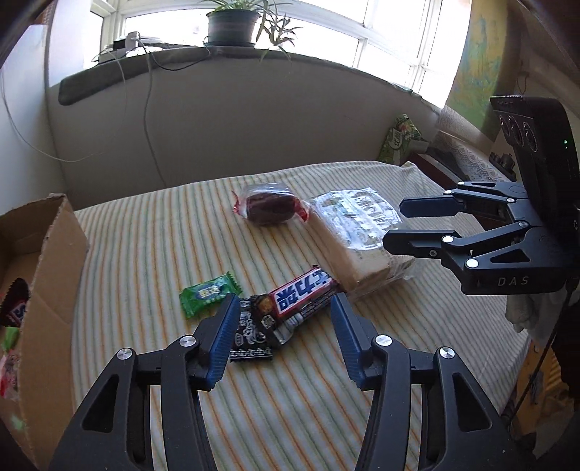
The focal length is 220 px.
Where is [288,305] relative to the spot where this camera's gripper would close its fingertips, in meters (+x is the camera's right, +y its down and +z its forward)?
(0.002, 0.009, 0.016)

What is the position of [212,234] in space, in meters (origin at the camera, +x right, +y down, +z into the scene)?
(-0.070, -0.006, 0.204)

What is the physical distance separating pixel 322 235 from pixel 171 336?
15.2 centimetres

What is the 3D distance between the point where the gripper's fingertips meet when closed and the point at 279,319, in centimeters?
2.1

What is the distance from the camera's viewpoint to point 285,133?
615 millimetres

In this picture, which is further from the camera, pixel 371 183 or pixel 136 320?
pixel 371 183

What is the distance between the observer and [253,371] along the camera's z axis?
0.416ft

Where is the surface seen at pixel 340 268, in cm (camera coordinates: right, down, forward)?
(4.5, 2.2, 17.6)

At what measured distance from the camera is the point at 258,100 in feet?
1.655

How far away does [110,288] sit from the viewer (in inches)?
5.58

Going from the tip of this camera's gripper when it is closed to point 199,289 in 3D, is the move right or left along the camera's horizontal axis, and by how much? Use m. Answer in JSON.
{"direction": "left", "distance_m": 0.064}

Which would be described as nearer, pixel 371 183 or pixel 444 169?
pixel 371 183

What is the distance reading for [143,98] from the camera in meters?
0.362

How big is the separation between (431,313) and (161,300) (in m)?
0.237

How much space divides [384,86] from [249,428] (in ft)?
3.091

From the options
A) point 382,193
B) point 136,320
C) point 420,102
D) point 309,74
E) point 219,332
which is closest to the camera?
point 219,332

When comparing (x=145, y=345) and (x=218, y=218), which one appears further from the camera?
(x=218, y=218)

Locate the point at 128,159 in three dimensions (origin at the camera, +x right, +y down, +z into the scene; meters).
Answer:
(-0.405, -0.209, 0.445)

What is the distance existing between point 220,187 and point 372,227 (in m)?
0.179

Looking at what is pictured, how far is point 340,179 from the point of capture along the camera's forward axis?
312 millimetres

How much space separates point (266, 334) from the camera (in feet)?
0.457

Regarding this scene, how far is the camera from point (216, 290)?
0.519ft

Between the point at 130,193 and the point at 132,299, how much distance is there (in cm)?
51.5

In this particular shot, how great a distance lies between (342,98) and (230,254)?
2.209 ft

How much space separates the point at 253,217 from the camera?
212 millimetres

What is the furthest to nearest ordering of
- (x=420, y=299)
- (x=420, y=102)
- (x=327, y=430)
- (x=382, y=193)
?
(x=420, y=102), (x=382, y=193), (x=420, y=299), (x=327, y=430)

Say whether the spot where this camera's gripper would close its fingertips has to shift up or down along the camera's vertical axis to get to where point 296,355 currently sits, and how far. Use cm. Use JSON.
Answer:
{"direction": "down", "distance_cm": 4.5}
